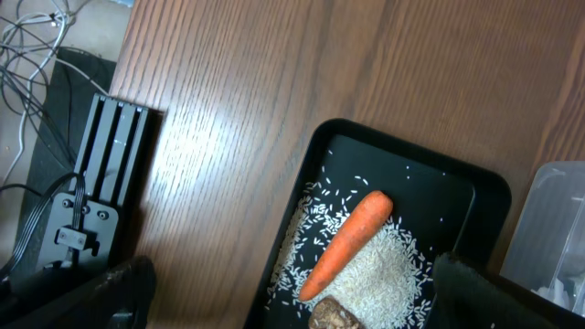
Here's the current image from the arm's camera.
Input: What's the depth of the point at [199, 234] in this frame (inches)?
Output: 12.4 in
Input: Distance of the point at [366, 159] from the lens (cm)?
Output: 30.1 cm
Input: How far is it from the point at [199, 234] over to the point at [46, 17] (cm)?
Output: 132.1 cm
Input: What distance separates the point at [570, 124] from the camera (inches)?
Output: 11.6 in
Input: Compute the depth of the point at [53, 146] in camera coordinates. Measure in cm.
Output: 112.9 cm
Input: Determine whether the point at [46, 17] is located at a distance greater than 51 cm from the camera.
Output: yes
